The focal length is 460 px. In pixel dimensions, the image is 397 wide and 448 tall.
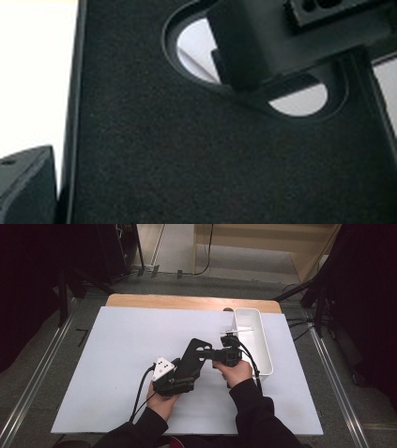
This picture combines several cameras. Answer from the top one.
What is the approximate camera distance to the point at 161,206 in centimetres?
9.1

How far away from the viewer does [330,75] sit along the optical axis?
0.112 m

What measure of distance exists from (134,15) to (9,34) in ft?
0.769

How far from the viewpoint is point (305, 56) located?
0.097 m

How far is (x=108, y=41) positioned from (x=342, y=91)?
2.29 inches

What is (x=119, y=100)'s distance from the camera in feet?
0.346

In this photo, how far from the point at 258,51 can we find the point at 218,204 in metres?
0.033

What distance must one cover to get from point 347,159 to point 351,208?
1.1 centimetres

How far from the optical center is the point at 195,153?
0.099 meters

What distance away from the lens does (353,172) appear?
0.096 m

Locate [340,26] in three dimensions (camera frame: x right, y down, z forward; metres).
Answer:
(0.029, -0.017, 0.097)

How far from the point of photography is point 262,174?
0.096 meters

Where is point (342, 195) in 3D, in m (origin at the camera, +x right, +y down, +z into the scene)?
(0.030, 0.017, 0.093)

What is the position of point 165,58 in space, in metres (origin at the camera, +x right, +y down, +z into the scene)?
(-0.008, -0.013, 0.115)

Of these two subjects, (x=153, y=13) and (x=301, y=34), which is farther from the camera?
(x=153, y=13)

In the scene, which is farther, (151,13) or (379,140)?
(151,13)

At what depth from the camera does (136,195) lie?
0.302ft

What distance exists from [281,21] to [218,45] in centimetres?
1.4

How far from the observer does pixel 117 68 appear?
11.1 centimetres

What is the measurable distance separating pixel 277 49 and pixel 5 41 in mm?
267

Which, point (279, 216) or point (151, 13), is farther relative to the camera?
point (151, 13)
